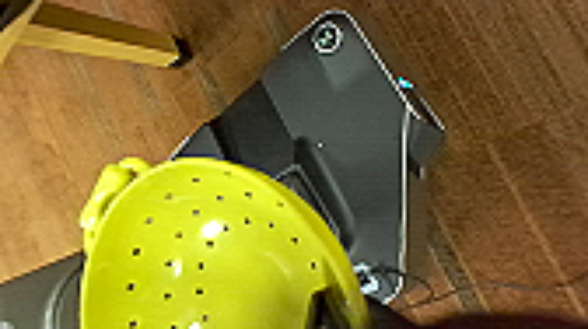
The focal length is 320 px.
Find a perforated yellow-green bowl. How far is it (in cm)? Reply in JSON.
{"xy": [215, 253], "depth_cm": 16.6}
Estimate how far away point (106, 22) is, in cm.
84.6
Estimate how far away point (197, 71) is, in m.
1.11
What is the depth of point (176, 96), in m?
1.18
